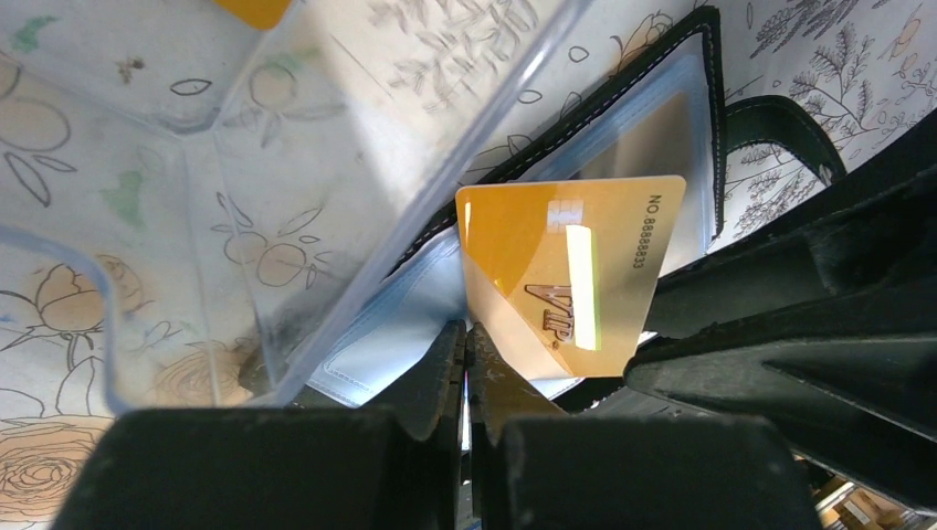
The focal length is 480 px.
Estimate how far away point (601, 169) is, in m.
0.135
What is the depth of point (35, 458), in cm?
11.3
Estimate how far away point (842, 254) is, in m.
0.123
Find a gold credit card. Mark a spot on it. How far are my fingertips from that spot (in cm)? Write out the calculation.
Where the fingertips would meet: pixel (463, 330), depth: about 14.9 cm
Gold credit card: pixel (564, 240), depth: about 13.0 cm
Ahead = object depth - fingertip depth = 13.0 - 14.9 = -1.9 cm
Right of the fingertips: about 2.8 cm
Down from the fingertips: about -2.7 cm
Distance = sqrt(ahead^2 + right^2 + down^2) = sqrt((-1.9)^2 + 2.8^2 + (-2.7)^2) = 4.3 cm
